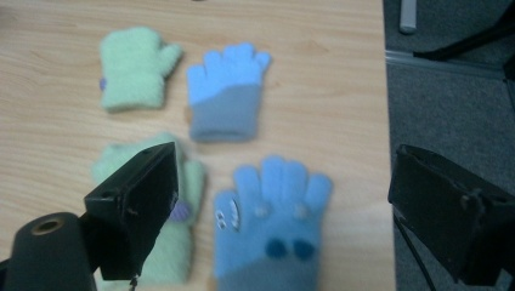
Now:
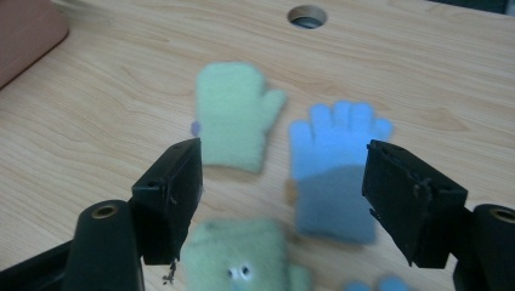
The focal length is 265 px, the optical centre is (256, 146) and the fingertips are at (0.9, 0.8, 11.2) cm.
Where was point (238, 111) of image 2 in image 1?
[138, 62]
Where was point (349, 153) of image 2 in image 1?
[235, 79]
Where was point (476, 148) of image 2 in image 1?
[337, 62]
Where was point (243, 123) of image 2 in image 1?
[143, 70]
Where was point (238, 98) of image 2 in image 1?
[138, 54]
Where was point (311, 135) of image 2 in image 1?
[205, 73]
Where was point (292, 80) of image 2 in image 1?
[187, 39]
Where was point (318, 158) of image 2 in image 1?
[210, 86]
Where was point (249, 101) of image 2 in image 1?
[148, 54]
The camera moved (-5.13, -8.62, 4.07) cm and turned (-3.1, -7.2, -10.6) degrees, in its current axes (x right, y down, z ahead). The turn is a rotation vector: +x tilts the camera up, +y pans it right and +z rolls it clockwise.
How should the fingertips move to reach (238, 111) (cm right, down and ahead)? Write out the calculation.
In image 1: (138, 62)
Lens distortion: small
With the camera's turn undone = (138, 62) rotated by (3.1, 7.2, 10.6) degrees = (192, 33)
Parallax in y = 33 − 111 = -78 px
Pixels from centre = 33 − 146 = -113 px
Depth = (focal length × move down − pixels from centre × move ahead) ÷ parallax = (265 × (-8.62) − (-113) × 4.07) ÷ (-78) = (-2284.3 − (-459.91)) ÷ (-78) = -1824.39 ÷ (-78) = 23.4 cm
Right of the camera = (x − centre x) × depth ÷ focal length = (238 − 256) × 23.4 ÷ 265 = -1.6 cm
Down from the camera = (y − centre y) × depth ÷ focal length = (111 − 146) × 23.4 ÷ 265 = -3.1 cm
Offset = (right, down, depth) − fingertips = (-1.6, -3.1, 23.4) − (0.9, 0.8, 11.2) = (-2.5, -3.9, 12.2) cm
If I closed now, would that point be between the fingertips? no
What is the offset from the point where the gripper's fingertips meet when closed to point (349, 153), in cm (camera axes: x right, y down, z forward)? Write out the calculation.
In image 1: (235, 79)
Lens distortion: small
With the camera's turn undone = (235, 79) rotated by (3.1, 7.2, 10.6) degrees = (282, 64)
Parallax in y = 64 − 153 = -89 px
Pixels from centre = 64 − 146 = -82 px
Depth = (focal length × move down − pixels from centre × move ahead) ÷ parallax = (265 × (-8.62) − (-82) × 4.07) ÷ (-89) = (-2284.3 − (-333.74)) ÷ (-89) = -1950.56 ÷ (-89) = 21.9 cm
Right of the camera = (x − centre x) × depth ÷ focal length = (349 − 256) × 21.9 ÷ 265 = 7.7 cm
Down from the camera = (y − centre y) × depth ÷ focal length = (153 − 146) × 21.9 ÷ 265 = 0.6 cm
Offset = (right, down, depth) − fingertips = (7.7, 0.6, 21.9) − (0.9, 0.8, 11.2) = (6.8, -0.2, 10.7) cm
If I closed now, would that point be between the fingertips? no
